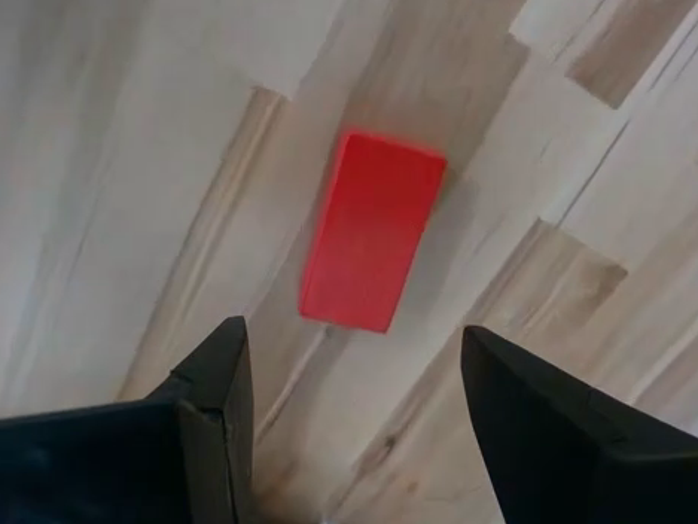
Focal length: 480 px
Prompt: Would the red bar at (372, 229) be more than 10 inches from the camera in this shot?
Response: no

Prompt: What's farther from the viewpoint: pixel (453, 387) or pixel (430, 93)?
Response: pixel (453, 387)

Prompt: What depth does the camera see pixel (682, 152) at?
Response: about 6.2 inches

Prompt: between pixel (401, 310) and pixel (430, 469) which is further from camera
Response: pixel (430, 469)

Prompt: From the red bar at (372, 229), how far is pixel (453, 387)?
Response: about 3.2 inches

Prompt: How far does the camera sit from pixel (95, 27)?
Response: about 5.2 inches

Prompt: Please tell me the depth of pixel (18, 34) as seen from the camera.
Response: about 5.2 inches

